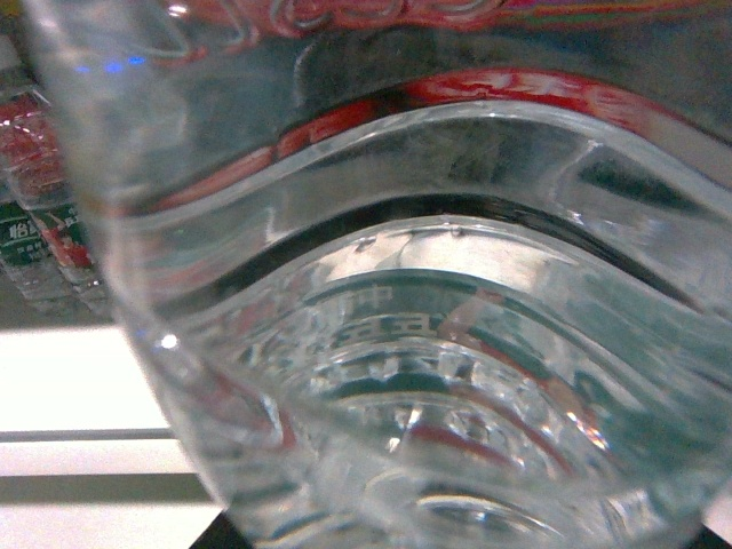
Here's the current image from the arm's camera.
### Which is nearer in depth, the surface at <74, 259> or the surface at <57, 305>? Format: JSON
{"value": "surface at <74, 259>"}

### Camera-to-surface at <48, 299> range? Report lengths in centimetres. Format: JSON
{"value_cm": 37.0}

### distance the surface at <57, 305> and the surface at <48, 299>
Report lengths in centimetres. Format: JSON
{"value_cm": 1.3}

